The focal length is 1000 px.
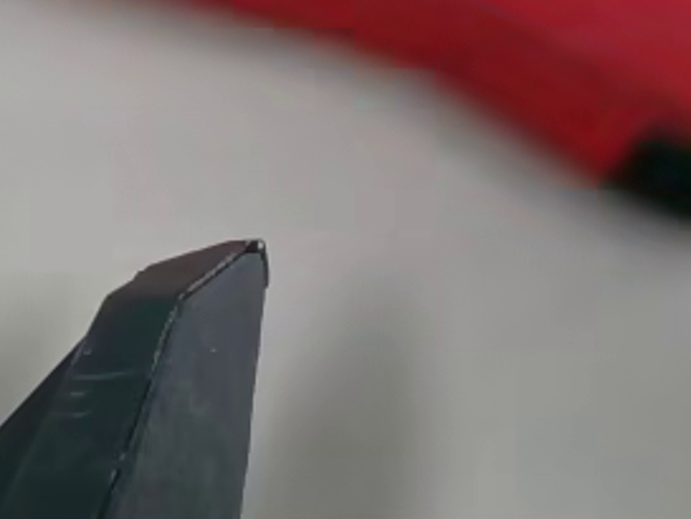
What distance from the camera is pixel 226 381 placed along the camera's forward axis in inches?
3.57

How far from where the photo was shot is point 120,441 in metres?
0.068

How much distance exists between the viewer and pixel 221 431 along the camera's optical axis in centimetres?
8.8

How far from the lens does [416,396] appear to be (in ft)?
0.526

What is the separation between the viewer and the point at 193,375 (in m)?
0.081

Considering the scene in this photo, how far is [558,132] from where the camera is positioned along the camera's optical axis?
7.92 inches

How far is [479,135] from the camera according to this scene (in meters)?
0.203

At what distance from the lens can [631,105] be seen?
19.1 centimetres

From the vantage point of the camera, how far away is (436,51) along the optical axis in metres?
0.202

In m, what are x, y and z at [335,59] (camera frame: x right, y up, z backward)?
(-0.002, 0.042, -0.208)

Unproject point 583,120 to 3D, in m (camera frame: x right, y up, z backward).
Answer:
(0.048, 0.028, -0.196)
